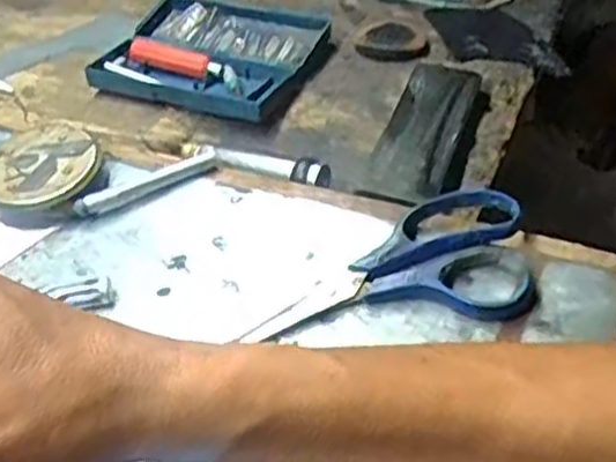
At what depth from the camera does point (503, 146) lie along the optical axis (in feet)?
1.776

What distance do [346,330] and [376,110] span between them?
22.4cm

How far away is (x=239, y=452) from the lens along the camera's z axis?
0.257 meters

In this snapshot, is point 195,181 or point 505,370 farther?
point 195,181

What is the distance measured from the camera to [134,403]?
0.779 feet

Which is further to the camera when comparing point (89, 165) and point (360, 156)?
point (360, 156)

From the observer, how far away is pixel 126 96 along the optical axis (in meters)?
0.594

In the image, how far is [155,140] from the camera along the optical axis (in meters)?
0.565

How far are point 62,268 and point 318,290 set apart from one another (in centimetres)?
15.4

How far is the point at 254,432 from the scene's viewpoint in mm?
252

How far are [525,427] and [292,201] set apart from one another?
233 mm

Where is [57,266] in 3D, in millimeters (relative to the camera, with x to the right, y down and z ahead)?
(-147, 21, 452)

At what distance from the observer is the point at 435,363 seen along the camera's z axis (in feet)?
0.916

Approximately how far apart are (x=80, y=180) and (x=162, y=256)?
0.073 meters

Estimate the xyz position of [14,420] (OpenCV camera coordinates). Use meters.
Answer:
(-0.083, 0.054, 0.218)

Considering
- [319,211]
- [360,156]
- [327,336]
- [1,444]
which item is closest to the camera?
[1,444]

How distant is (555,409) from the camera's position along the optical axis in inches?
10.47

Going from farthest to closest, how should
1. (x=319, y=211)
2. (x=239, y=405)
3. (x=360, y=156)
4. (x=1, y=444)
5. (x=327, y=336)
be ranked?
(x=360, y=156), (x=319, y=211), (x=327, y=336), (x=239, y=405), (x=1, y=444)

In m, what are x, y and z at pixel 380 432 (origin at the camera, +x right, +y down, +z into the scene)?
(0.024, 0.067, 0.261)

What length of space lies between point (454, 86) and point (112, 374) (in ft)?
1.295

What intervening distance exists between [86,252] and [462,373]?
263 mm

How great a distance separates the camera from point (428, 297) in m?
0.397

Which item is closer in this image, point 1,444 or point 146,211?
point 1,444
